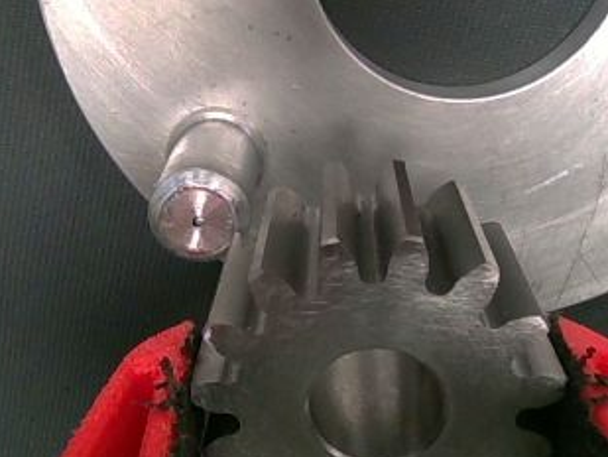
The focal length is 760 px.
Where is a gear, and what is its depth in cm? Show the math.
Location: (370, 276)
Opposite edges: (213, 310), (546, 405)
Apparent span = √((546 − 213)² + (405 − 310)²) = 346 px
True span ≈ 3.7 cm
Distance = focal length × true span ÷ apparent span = 760 × 3.7 ÷ 346 = 8.1 cm
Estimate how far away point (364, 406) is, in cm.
8.8
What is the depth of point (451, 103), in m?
0.127
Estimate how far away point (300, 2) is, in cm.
12.1
